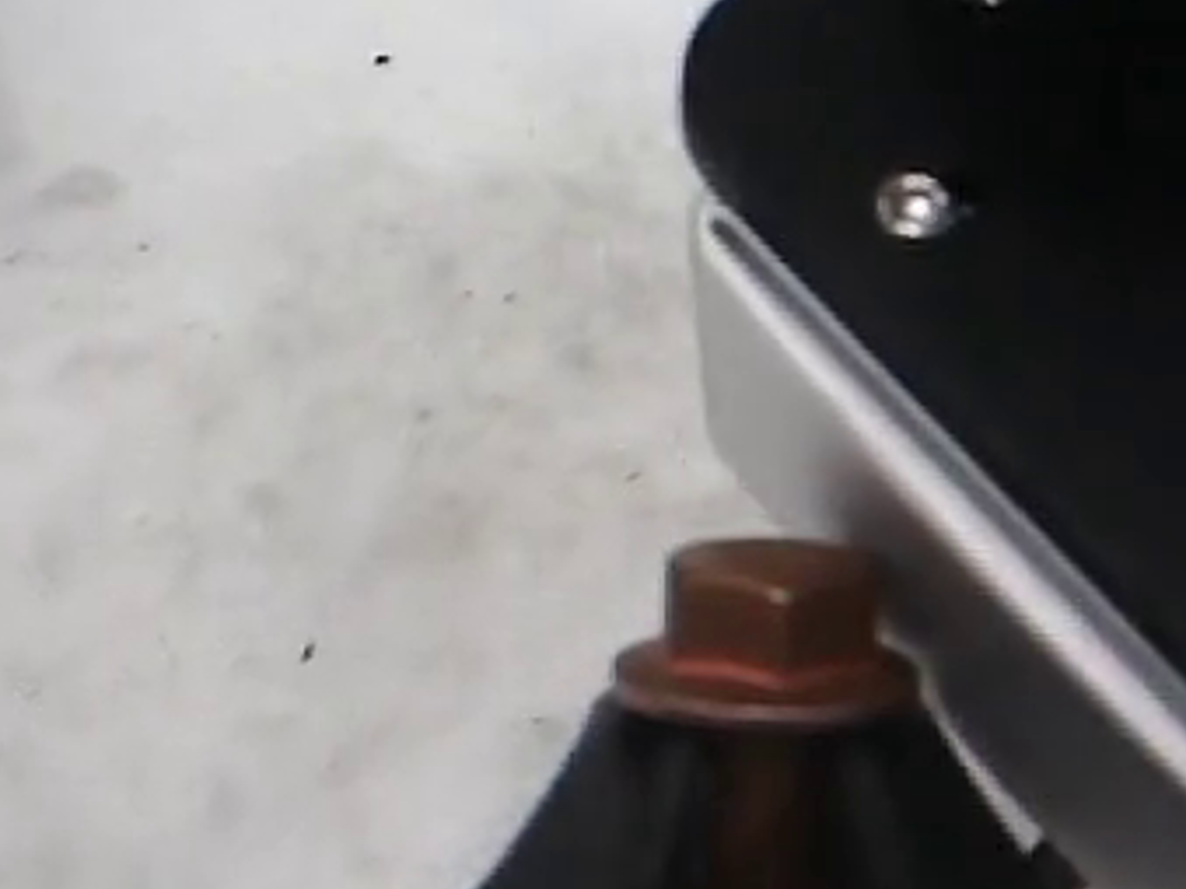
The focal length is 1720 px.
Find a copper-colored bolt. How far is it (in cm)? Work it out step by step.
Position in the image: (760, 645)
Endpoints: (762, 727), (769, 535)
Span in pixels = √((769 − 762)² + (727 − 535)²) = 192 px
True span ≈ 1.3 cm
Distance = focal length × true span / span in pixels = 1720 × 1.3 / 192 = 11.6 cm
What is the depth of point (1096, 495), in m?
0.098
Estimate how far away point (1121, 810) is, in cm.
10.3
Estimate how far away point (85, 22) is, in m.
0.414
